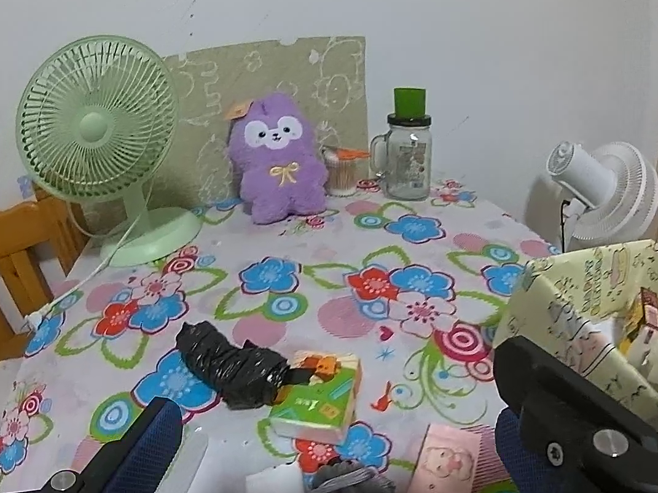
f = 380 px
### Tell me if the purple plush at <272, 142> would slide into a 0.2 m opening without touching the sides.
Yep

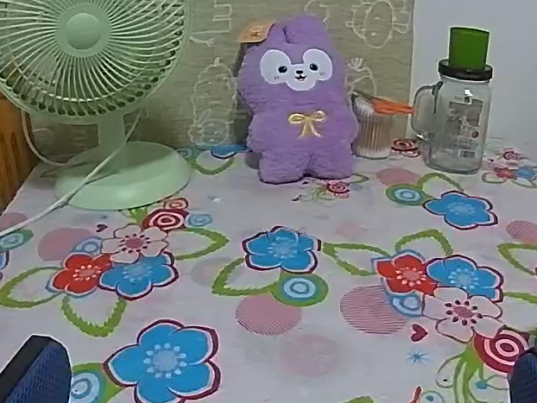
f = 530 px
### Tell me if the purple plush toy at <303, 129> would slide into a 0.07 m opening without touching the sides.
Nope

